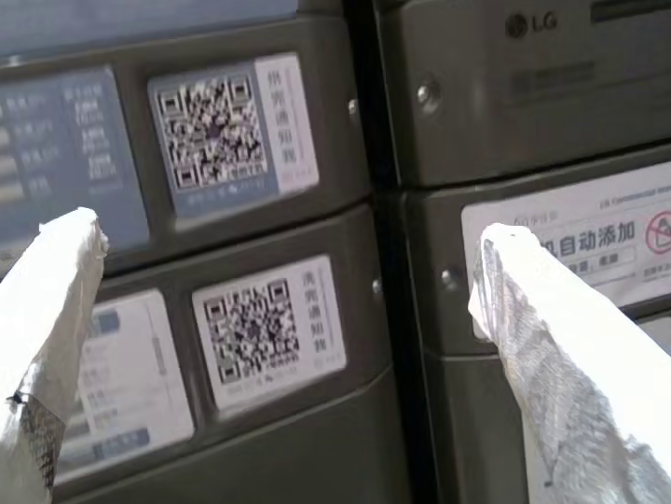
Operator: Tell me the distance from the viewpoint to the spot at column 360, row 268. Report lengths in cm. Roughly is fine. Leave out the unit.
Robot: 45
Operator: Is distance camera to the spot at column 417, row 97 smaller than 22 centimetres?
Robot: no
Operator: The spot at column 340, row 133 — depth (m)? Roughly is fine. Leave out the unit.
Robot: 0.43
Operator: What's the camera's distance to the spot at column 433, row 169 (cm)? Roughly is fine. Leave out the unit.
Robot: 44
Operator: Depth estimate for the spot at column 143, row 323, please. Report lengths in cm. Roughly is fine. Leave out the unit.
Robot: 38
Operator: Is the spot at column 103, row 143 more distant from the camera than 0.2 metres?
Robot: yes
